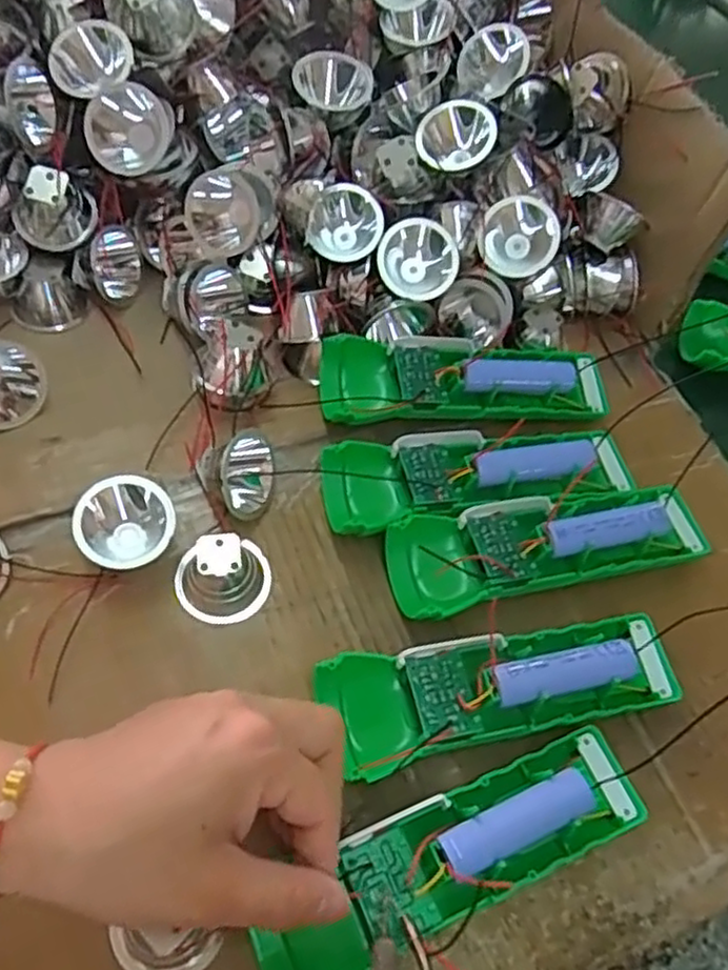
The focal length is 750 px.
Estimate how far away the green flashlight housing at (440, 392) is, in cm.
42.3
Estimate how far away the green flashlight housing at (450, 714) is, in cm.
32.4
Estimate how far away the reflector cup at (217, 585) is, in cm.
34.3
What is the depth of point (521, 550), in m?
0.346
